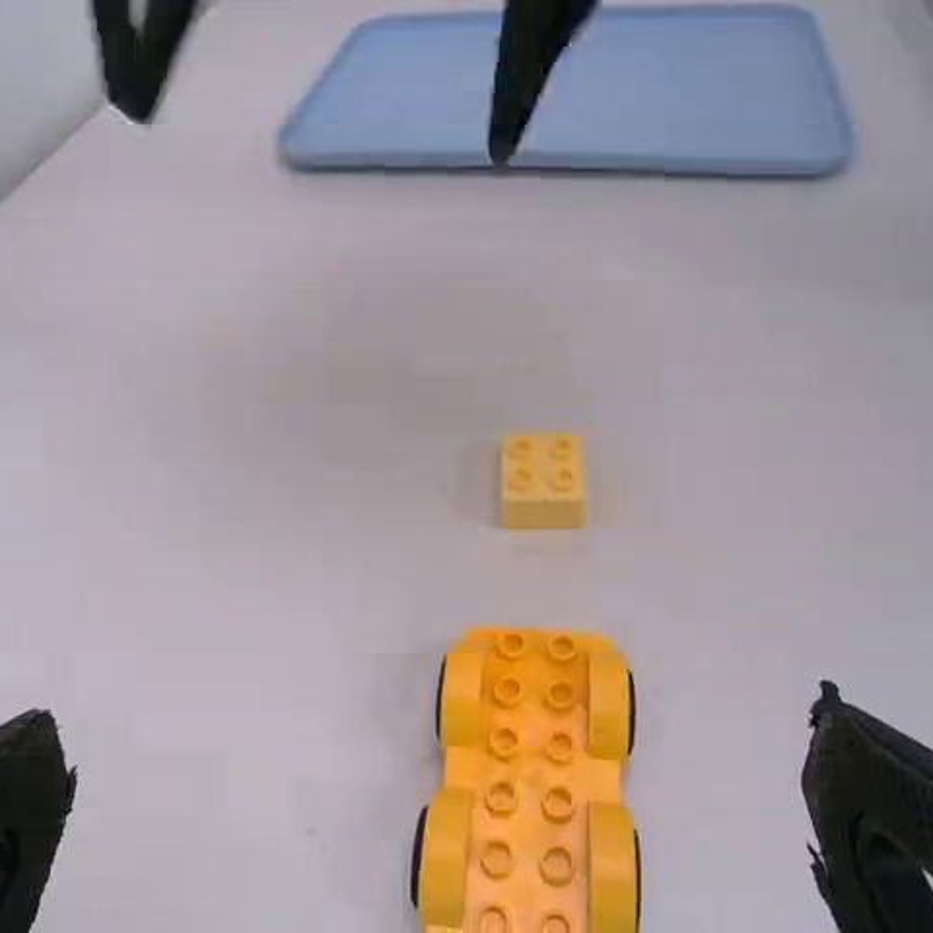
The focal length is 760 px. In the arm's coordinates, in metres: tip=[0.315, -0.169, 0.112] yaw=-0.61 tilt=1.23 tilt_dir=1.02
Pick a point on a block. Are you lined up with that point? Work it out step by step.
Block: at (543, 481)
Spot straight below the gripper: below the image
Offset right in the image ~ 0.023 m
Offset up in the image ~ 0.164 m
Image right, in the arm's axes = (cos(yaw), sin(yaw)) = (cos(-0.61), sin(-0.61)) = (0.820, -0.573)
Image up, in the arm's axes = (-sin(yaw), cos(yaw)) = (0.573, 0.820)
Move = offset right * image right + offset up * image up = 0.023 * (0.820, -0.573) + 0.164 * (0.573, 0.820) = (0.113, 0.121) m
New position = tip + move = (0.315, -0.169) + (0.113, 0.121) = (0.428, -0.048) m
Length of the move = sqrt(0.113**2 + 0.121**2) = 0.166 m
Lined up (within 0.02 m)? 0.166 >= 0.02, so no
